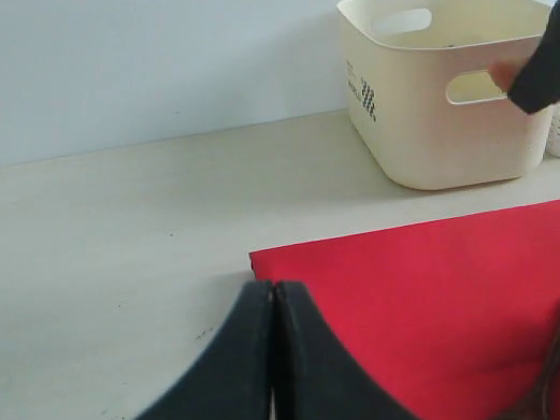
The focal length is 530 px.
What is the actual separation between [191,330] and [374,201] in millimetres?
221

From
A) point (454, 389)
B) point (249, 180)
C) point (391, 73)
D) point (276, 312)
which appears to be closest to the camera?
point (276, 312)

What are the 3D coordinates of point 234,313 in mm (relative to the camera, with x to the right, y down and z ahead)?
(-8, 19, 99)

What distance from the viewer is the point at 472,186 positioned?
0.522m

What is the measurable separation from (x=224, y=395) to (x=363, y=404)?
1.9 cm

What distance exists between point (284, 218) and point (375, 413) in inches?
17.14

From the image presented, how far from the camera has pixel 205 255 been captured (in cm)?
46.9

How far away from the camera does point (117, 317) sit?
0.413 m

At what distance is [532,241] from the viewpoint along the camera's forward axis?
42.4 centimetres

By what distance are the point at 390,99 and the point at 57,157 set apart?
1.442 feet

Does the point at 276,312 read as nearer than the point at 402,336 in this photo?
Yes

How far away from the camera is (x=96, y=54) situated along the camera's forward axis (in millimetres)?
623

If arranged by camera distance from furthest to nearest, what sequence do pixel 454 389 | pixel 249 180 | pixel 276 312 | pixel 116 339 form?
1. pixel 249 180
2. pixel 116 339
3. pixel 454 389
4. pixel 276 312

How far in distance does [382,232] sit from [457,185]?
4.40 inches

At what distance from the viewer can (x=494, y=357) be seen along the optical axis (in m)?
0.336

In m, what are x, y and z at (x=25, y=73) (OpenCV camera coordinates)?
(-0.303, -0.162, 0.621)

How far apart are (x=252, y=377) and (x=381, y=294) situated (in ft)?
1.064

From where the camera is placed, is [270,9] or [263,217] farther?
[270,9]

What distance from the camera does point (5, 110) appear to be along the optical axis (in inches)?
25.19

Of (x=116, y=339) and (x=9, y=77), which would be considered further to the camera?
(x=9, y=77)

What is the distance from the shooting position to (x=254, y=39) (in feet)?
2.126

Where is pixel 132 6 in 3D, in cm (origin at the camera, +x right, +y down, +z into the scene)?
(-17.1, -23.5, 60.2)

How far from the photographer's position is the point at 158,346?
383mm
